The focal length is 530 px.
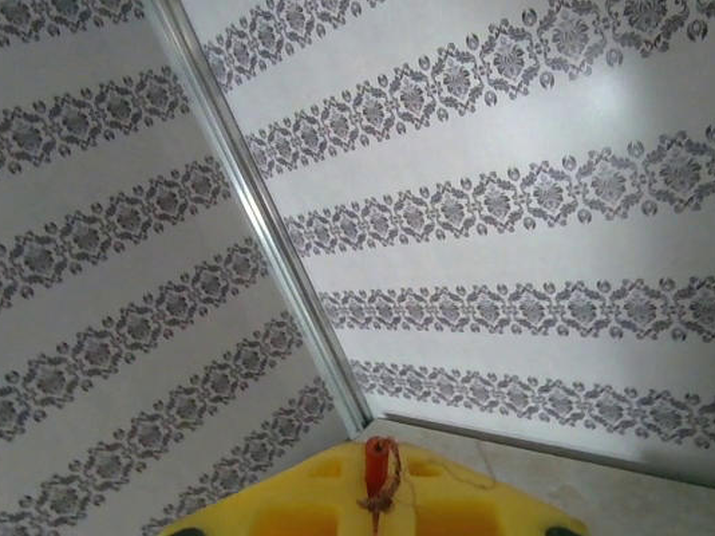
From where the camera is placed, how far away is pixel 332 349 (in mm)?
898

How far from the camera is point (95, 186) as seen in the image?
67.7 cm

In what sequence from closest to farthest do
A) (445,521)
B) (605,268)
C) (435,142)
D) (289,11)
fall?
1. (445,521)
2. (605,268)
3. (435,142)
4. (289,11)

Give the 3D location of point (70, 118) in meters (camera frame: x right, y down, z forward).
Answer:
(-0.358, -0.186, 0.660)

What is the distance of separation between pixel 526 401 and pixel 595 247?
252 mm

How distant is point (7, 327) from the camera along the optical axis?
23.81 inches

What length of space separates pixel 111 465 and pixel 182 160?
16.58 inches

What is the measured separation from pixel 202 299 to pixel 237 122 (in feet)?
0.870

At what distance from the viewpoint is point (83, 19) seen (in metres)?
0.674

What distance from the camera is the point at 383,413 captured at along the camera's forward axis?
0.915 meters

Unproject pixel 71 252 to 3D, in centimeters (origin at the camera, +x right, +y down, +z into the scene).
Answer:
(-35.4, -1.9, 65.5)

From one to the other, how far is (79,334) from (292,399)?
346mm

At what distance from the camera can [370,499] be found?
0.071 meters

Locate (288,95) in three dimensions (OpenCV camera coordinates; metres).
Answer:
(-0.090, -0.224, 0.690)

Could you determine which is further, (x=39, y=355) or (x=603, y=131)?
(x=39, y=355)

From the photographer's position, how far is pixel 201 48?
0.754 meters

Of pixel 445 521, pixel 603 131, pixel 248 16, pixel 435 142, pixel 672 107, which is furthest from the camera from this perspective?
pixel 248 16

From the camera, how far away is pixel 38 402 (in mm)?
623

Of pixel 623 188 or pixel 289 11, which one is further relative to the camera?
pixel 289 11

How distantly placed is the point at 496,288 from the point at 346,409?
1.386ft

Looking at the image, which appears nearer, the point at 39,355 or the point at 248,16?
the point at 39,355

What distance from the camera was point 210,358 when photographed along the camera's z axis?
77.4 centimetres

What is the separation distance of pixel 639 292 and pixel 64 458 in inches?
26.69
